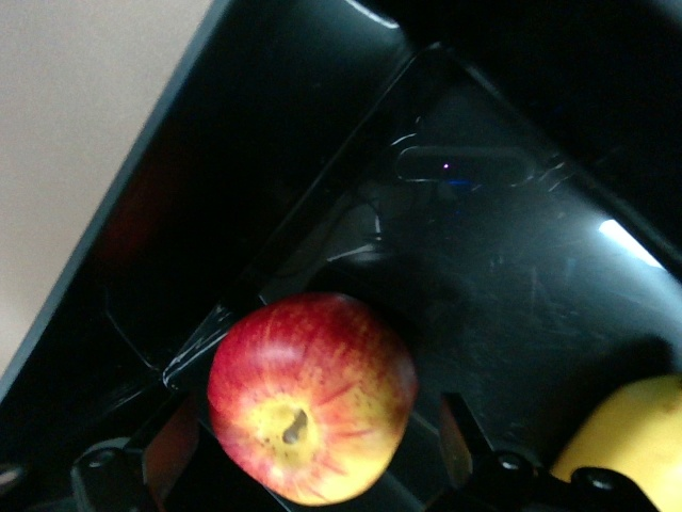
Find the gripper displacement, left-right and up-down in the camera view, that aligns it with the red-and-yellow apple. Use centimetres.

left: 0.0; up: 2.5

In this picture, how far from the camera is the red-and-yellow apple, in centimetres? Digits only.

12.5

